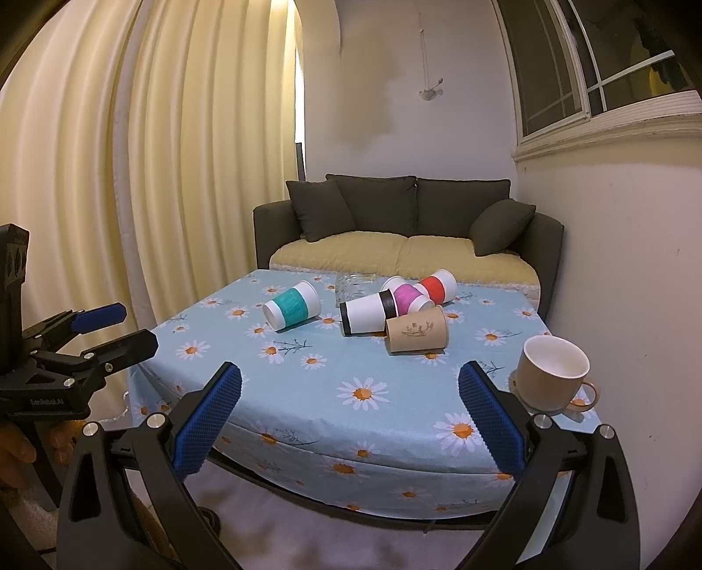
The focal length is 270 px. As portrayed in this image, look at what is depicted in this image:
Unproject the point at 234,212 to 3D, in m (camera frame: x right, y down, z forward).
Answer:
(-0.589, -0.407, 1.262)

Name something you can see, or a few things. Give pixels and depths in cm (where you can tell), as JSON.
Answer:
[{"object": "pink-sleeved cup", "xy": [410, 298], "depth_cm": 47.2}, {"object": "brown cup", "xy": [417, 336], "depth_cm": 38.0}, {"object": "red-sleeved cup", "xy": [439, 286], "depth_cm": 52.7}, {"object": "beige mug", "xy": [554, 373]}, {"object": "teal-sleeved cup", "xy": [293, 310], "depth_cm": 46.9}, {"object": "black-banded white cup", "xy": [369, 312], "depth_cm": 43.8}]

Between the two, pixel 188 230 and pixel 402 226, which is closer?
pixel 188 230

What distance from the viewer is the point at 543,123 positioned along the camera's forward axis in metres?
0.816

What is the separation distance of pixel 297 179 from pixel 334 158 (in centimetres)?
35.0

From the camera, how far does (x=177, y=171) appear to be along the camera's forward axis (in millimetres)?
842

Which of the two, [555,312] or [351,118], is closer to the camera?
[555,312]

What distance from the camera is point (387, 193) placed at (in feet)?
4.655

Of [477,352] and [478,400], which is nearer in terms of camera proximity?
[478,400]

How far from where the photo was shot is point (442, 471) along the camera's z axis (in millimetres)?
239

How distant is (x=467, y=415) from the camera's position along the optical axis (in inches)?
10.71

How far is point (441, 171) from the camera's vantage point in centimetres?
144.1

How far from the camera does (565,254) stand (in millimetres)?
771

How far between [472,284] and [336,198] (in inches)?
33.03

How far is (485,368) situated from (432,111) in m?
1.571

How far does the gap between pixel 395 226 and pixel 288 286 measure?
3.086ft

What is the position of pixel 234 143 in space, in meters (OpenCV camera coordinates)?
(-0.588, -0.763, 1.147)

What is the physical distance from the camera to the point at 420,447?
0.811 ft
